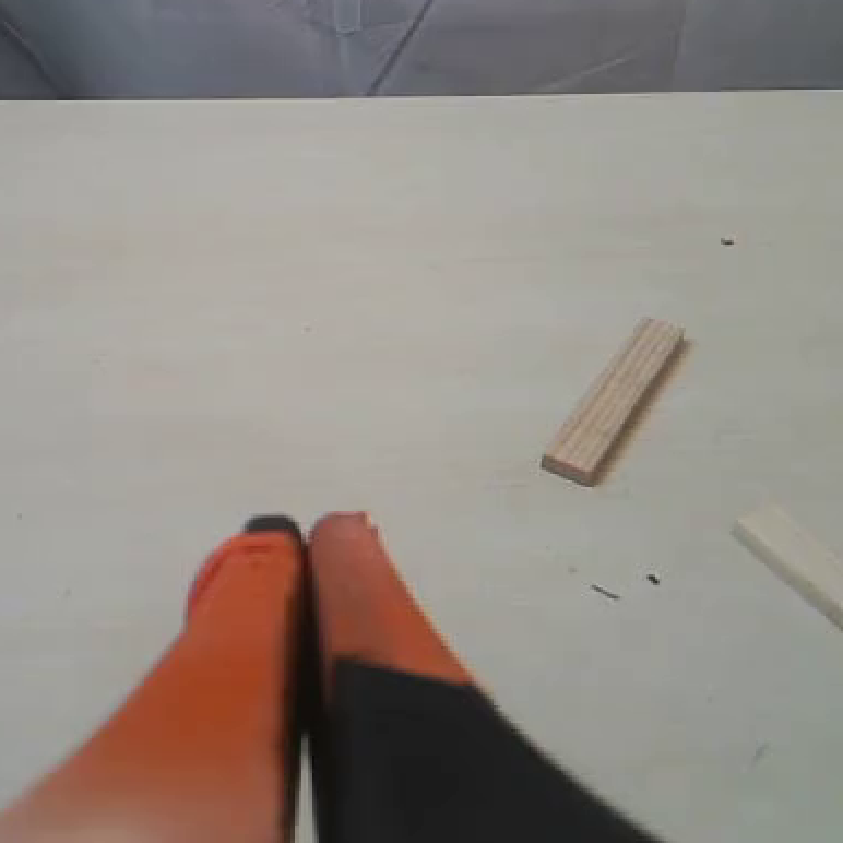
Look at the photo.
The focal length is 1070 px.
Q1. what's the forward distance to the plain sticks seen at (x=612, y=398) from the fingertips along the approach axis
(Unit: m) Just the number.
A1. 0.280

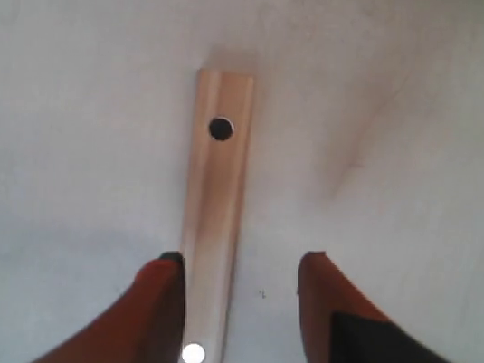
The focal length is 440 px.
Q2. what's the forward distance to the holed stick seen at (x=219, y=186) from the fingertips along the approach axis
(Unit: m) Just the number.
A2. 0.033

